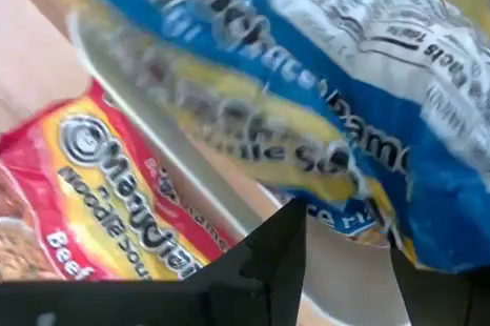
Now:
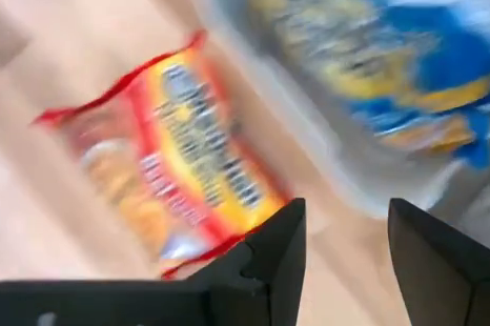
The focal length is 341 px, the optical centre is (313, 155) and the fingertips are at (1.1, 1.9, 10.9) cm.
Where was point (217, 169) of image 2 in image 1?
[146, 246]
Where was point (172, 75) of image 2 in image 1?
[74, 127]
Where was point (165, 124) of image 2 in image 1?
[73, 191]
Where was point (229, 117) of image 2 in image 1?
[154, 181]
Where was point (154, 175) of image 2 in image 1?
[64, 256]
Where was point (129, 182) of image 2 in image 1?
[33, 268]
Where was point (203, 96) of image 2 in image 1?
[116, 154]
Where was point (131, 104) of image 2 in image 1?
[26, 166]
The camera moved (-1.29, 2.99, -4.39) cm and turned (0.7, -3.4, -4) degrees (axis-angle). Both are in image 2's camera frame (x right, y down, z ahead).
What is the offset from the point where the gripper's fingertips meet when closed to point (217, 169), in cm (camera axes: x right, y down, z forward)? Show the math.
Same point in image 1: (146, 246)
Lens distortion: small
With the camera's turn undone = (146, 246) rotated by (-0.7, 3.4, 4) degrees = (164, 237)
Disparity in y = 237 - 169 = 68 px
Pixels from centre = 237 - 155 = 82 px
Depth = (focal length * move down - pixels from centre * move ahead) / disparity = (341 * 2.99 - 82 * (-4.39)) / 68 = (1019.59 - (-359.98)) / 68 = 1379.57 / 68 = 20.3 cm
Right of the camera = (x - centre x) * depth / focal length = (217 - 313) * 20.3 / 341 = -5.7 cm
Down from the camera = (y - centre y) * depth / focal length = (169 - 155) * 20.3 / 341 = 0.8 cm
From the fingertips = (right, down, depth) - fingertips = (-5.7, 0.8, 20.3) - (1.1, 1.9, 10.9) = (-6.8, -1.1, 9.4) cm
Between the fingers? no
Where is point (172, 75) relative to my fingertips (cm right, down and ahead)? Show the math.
Same point in image 1: (74, 127)
Lens distortion: small
With the camera's turn undone = (74, 127) rotated by (-0.7, 3.4, 4) degrees = (105, 117)
Disparity in x = 105 - 172 = -67 px
Pixels from centre = 105 - 313 = -208 px
Depth = (focal length * move right - pixels from centre * move ahead) / disparity = (341 * (-1.29) - (-208) * (-4.39)) / (-67) = (-439.89 - 913.12) / (-67) = -1353.01 / (-67) = 20.2 cm
Right of the camera = (x - centre x) * depth / focal length = (172 - 313) * 20.2 / 341 = -8.4 cm
Down from the camera = (y - centre y) * depth / focal length = (75 - 155) * 20.2 / 341 = -4.7 cm
From the fingertips = (right, down, depth) - fingertips = (-8.4, -4.7, 20.2) - (1.1, 1.9, 10.9) = (-9.5, -6.6, 9.3) cm
Between the fingers? no
